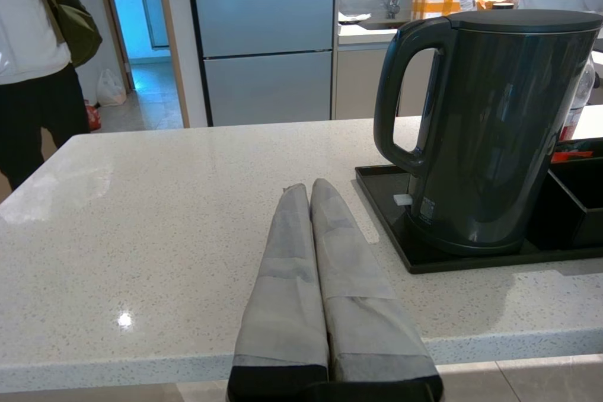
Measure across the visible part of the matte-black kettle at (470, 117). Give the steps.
True size: about 18.1 cm
Edge pixels: (377, 90), (555, 143)
Size in the image = sqrt((555 - 377)^2 + (143 - 90)^2) = 186 px
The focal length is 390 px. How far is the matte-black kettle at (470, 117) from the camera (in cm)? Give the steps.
Distance = focal length * true size / size in the image = 390 * 18.1 / 186 = 38.0 cm
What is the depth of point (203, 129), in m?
0.847
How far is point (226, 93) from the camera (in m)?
2.085
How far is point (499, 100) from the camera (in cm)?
35.5
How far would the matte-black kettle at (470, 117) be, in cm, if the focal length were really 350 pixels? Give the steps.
Distance = focal length * true size / size in the image = 350 * 18.1 / 186 = 34.1 cm
